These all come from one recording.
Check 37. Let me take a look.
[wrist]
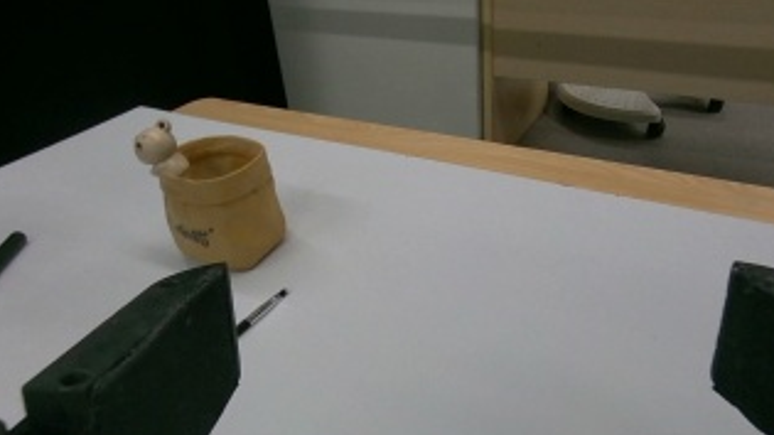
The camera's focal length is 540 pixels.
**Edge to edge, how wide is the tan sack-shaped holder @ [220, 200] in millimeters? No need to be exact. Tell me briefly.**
Best guess: 80 mm.

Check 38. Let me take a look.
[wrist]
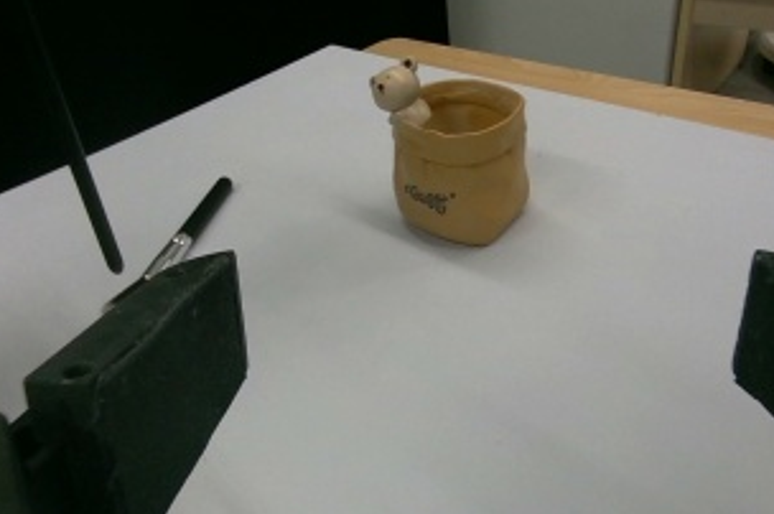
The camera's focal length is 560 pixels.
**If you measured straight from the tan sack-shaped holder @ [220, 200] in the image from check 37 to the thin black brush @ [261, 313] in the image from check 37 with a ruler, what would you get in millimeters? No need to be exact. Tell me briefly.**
Estimated: 80 mm.

